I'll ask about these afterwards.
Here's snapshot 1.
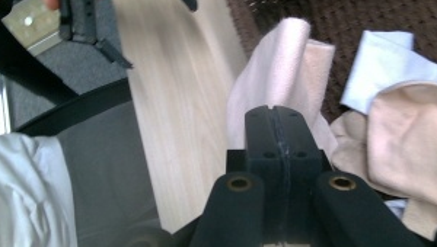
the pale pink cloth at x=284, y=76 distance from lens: 0.136 meters
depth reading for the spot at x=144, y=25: 0.408 meters
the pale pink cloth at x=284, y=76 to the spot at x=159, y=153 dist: 0.245 meters
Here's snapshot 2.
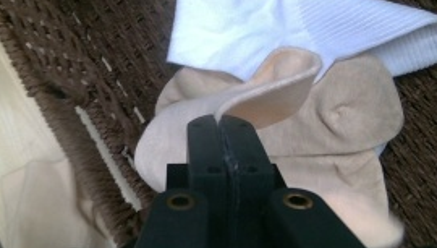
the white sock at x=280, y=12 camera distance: 0.262 meters
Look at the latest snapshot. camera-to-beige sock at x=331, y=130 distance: 0.230 meters
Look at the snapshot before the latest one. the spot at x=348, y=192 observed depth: 0.068 meters
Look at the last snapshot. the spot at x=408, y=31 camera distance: 0.230 meters
